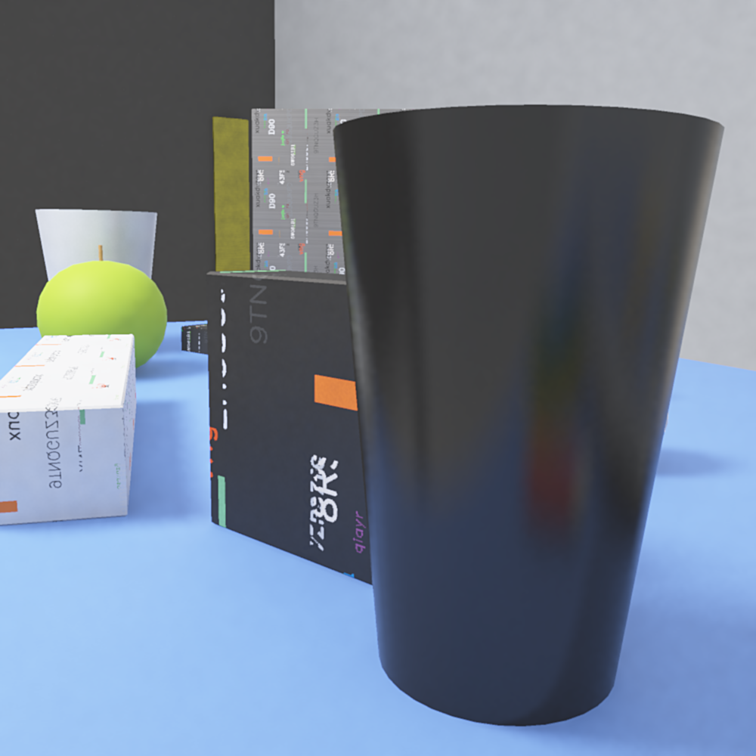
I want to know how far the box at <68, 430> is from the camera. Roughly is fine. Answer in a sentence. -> From the viewpoint of this photo, the box at <68, 430> is 25cm away.
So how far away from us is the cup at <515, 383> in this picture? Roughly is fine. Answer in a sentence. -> From where the picture was taken, the cup at <515, 383> is about 13cm away.
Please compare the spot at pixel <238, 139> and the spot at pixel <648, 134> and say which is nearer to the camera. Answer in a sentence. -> Of the spot at pixel <238, 139> and the spot at pixel <648, 134>, the one in front from the camera's view is the spot at pixel <648, 134>.
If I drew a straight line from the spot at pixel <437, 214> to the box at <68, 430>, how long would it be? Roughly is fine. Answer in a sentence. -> The Euclidean distance from the spot at pixel <437, 214> to the box at <68, 430> measures 17cm.
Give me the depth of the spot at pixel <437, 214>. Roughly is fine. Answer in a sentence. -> The camera sees the spot at pixel <437, 214> at a depth of 13cm.
